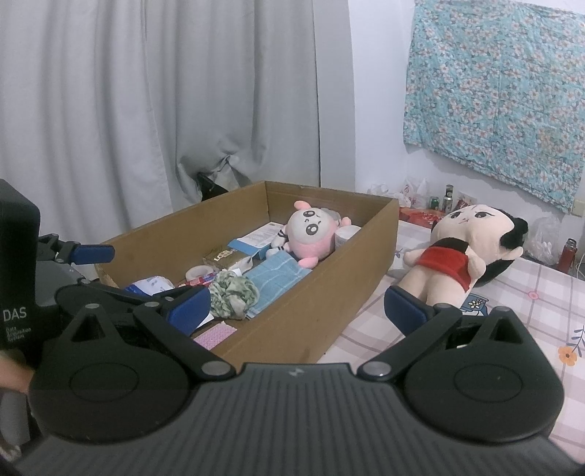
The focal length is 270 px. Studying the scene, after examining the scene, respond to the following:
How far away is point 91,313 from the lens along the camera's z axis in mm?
69

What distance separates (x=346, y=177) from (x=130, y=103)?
3.827ft

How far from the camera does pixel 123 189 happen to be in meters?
0.968

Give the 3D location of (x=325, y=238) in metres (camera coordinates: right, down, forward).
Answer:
(0.040, 0.023, 0.420)

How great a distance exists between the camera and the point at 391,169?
5.313ft

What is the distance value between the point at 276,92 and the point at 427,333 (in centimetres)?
151.8

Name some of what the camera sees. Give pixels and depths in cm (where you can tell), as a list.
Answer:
- cardboard box (322, 293)
- folded blue towel (274, 273): 38.6 cm
- pink plush (311, 234): 41.9 cm
- pink sponge cloth (216, 335)
- green scrunchie (234, 291): 31.2 cm

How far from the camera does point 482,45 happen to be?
1.051m

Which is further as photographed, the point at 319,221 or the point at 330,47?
the point at 330,47

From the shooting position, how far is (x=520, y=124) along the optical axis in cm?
109.3

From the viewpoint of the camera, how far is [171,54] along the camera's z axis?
3.550 ft

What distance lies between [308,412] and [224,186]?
1546mm

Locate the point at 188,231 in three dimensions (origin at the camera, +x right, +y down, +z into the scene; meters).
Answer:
(-0.178, 0.012, 0.412)

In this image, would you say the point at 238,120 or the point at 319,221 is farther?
the point at 238,120

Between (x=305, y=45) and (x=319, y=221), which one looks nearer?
(x=319, y=221)

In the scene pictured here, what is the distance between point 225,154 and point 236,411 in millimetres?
1493

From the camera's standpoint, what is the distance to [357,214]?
430 mm

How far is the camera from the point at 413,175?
5.602 feet
